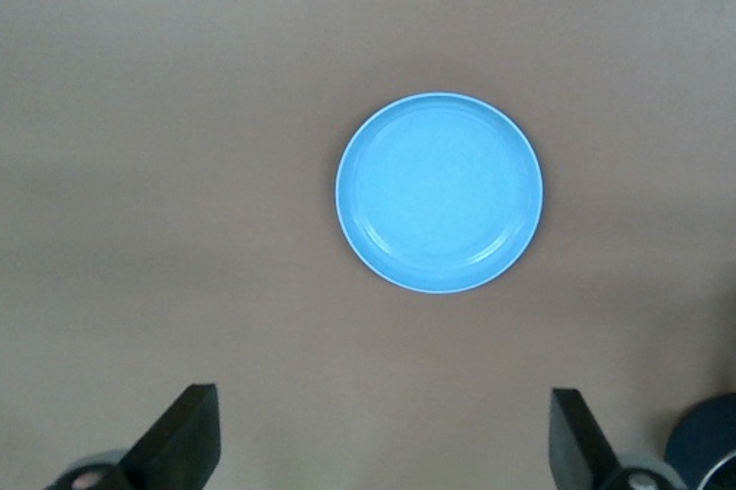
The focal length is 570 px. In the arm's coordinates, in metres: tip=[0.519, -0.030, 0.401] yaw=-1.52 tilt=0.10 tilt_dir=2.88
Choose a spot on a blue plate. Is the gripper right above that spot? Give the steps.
Blue plate: at (438, 181)
Spot straight below the gripper: (424, 171)
Gap right in the picture ≈ 0.013 m
Gap up in the picture ≈ -0.011 m
Picture right, in the arm's axes = (cos(yaw), sin(yaw)) = (cos(-1.52), sin(-1.52)) = (0.051, -0.999)
Picture up, in the arm's axes = (-sin(yaw), cos(yaw)) = (0.999, 0.051)
Move = gap right × picture right + gap up × picture up = 0.013 × (0.051, -0.999) + (-0.011) × (0.999, 0.051) = (-0.010, -0.014) m
Target = tip + move = (0.519, -0.030) + (-0.010, -0.014) = (0.509, -0.044) m
Distance to move = √((-0.010)² + (-0.014)²) = 0.017 m
Lined up (within 0.02 m)? 0.017 < 0.02, so yes
